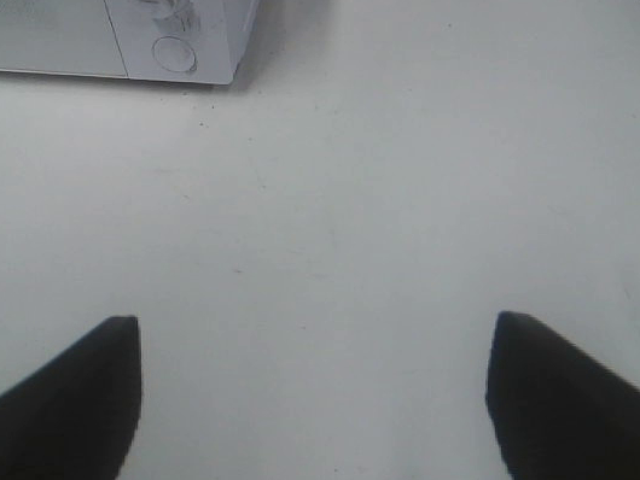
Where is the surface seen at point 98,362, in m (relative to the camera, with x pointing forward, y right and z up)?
(0.098, -0.035, -0.019)

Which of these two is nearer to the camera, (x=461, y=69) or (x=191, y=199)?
(x=191, y=199)

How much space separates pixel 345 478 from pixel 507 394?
0.250 meters

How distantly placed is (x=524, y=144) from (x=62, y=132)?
1.274 ft

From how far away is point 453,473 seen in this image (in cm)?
34.4

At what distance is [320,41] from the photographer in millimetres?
585

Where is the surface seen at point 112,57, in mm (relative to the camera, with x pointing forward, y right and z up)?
(504, -176, 155)

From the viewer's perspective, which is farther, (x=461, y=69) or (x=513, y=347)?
(x=461, y=69)

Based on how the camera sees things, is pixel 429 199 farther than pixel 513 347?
Yes

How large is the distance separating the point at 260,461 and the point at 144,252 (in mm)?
170

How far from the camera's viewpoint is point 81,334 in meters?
0.394

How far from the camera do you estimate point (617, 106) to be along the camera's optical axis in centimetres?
53.2

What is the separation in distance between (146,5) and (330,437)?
1.081 feet

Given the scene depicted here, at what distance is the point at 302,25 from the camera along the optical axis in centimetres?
60.0

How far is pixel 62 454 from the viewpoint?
8.6 centimetres

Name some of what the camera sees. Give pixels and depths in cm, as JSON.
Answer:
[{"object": "microwave", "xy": [172, 19], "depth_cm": 46.8}]

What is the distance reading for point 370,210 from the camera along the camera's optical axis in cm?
45.5

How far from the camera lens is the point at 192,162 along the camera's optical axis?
48.5 centimetres
